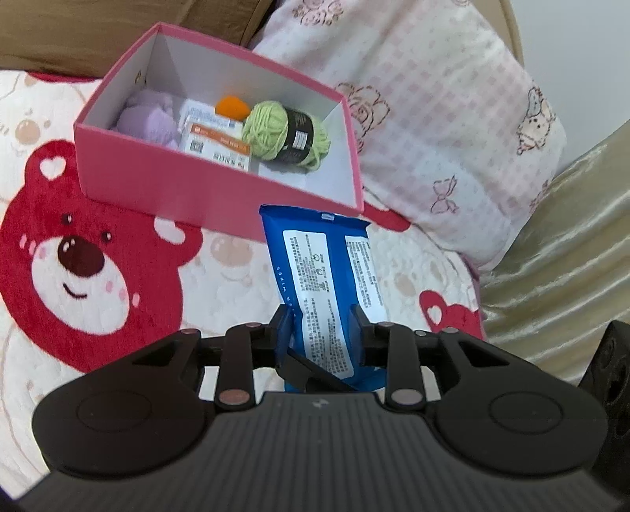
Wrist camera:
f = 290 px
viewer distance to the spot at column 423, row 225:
51.0 centimetres.
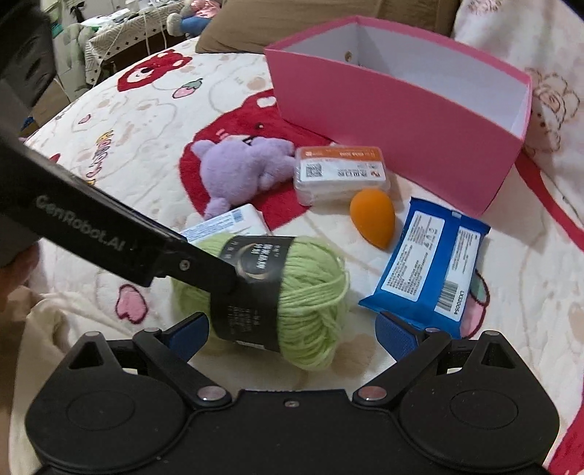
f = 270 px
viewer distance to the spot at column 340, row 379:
17.5 centimetres.
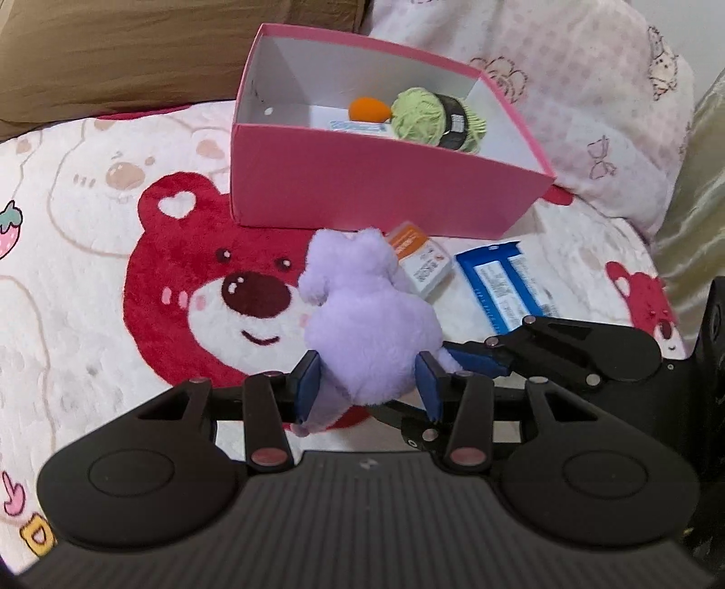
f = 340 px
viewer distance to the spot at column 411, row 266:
26.9 centimetres.
